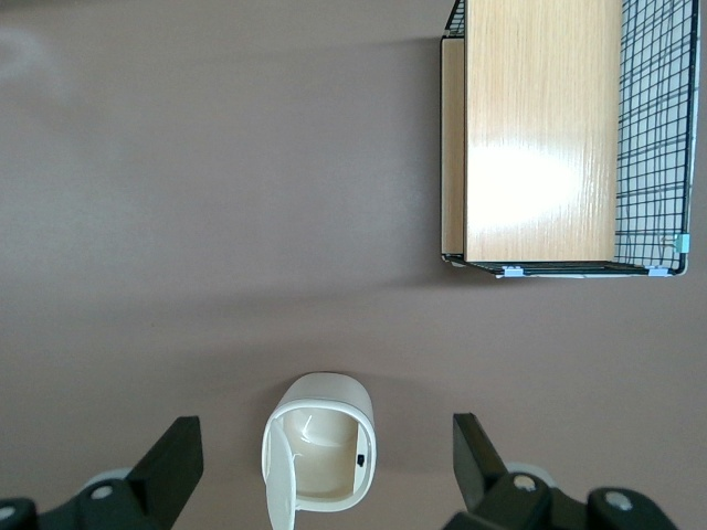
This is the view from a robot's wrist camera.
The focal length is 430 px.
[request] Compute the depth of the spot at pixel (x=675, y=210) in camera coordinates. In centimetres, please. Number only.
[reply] 36.7
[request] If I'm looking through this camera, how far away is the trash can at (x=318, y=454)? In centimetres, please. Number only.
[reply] 58.6
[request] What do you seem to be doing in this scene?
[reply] You seem to be positioning your open gripper near a small white container, perhaps to interact with it.
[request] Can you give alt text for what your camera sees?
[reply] A small white container with its lid open and a black wire basket with pale wood-grain panels sit on a plain surface.
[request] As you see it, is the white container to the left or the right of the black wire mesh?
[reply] Left
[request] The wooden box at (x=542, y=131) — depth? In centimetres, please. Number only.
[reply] 44.2
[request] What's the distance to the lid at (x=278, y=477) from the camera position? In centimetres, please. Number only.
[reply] 48.3
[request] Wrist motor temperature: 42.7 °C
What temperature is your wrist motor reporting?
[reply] My wrist motor is reporting 42.7 °C.
